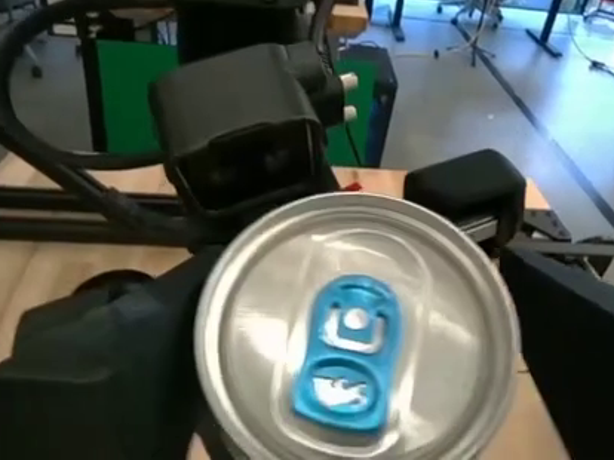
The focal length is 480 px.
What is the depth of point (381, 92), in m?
1.923
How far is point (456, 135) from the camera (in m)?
2.728
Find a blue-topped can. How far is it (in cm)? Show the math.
Pixel: (358, 325)
Edges: (196, 326), (516, 326)
Span in the image = 516 - 196 = 320 px
Actual span ≈ 5.4 cm
Distance from the camera = focal length · actual span / span in the image = 480 · 5.4 / 320 = 8.1 cm
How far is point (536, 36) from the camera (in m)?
4.426
